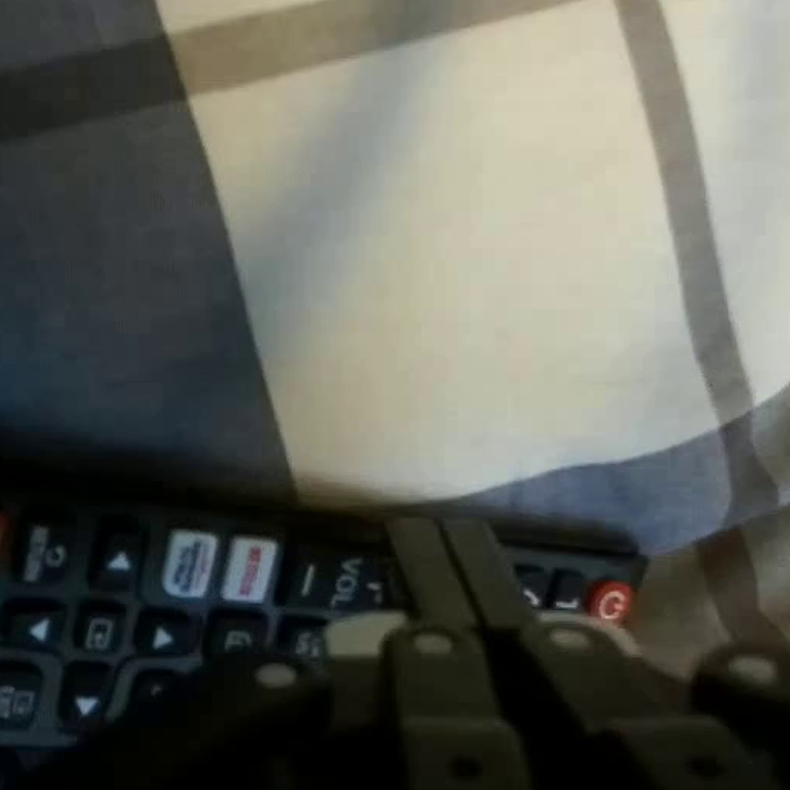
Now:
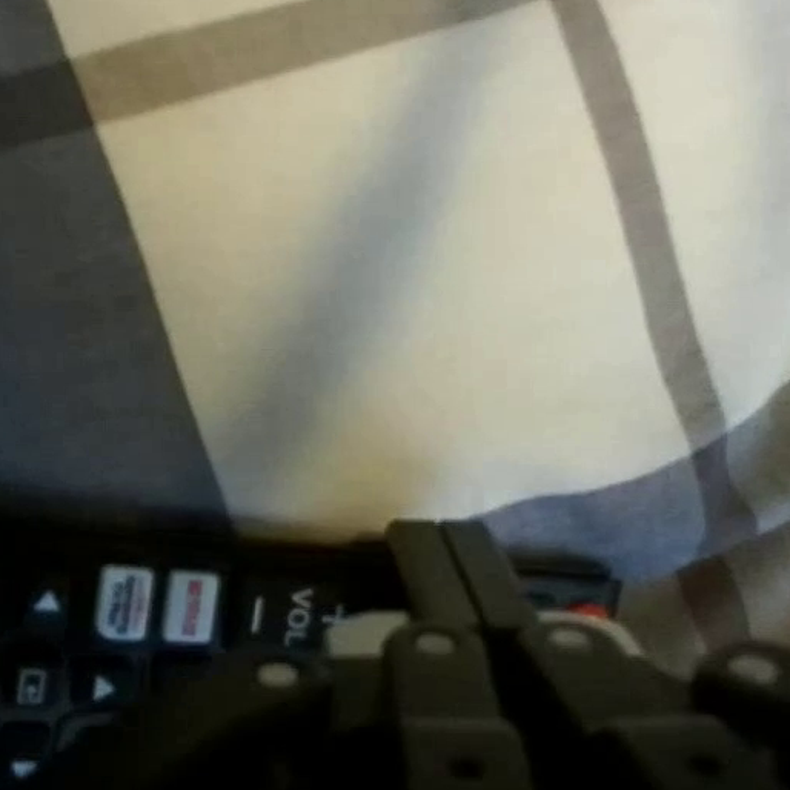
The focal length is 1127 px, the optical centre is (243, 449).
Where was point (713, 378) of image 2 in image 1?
[743, 358]
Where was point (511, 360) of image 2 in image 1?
[557, 334]
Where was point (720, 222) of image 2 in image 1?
[758, 211]
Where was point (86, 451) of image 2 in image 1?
[164, 402]
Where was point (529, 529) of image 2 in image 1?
[566, 498]
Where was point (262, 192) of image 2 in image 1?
[337, 167]
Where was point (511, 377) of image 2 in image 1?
[556, 350]
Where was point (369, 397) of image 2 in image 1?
[424, 363]
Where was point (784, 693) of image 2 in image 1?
on the gripper
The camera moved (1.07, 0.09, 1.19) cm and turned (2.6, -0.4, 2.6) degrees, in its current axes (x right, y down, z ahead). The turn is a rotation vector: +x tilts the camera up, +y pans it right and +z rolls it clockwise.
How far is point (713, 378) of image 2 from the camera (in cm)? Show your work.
Same point in image 1: (743, 358)
Lens distortion: small
Without the rotation = (743, 358) rotated by (-2.6, 0.4, -2.6) degrees = (747, 386)
Disparity in x = 747 - 713 = 34 px
Pixels from centre = 747 - 243 = 504 px
Depth = (focal length * move right - pixels from centre * move ahead) / disparity = (1127 * 1.07 - 504 * 1.19) / 34 = (1205.89 - 599.76) / 34 = 606.13 / 34 = 17.8 cm
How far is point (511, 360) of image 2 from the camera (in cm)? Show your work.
Same point in image 1: (557, 334)
Lens distortion: small
Without the rotation = (557, 334) rotated by (-2.6, 0.4, -2.6) degrees = (560, 371)
Disparity in x = 560 - 511 = 49 px
Pixels from centre = 560 - 243 = 317 px
Depth = (focal length * move right - pixels from centre * move ahead) / disparity = (1127 * 1.07 - 317 * 1.19) / 49 = (1205.89 - 377.23) / 49 = 828.66 / 49 = 16.9 cm
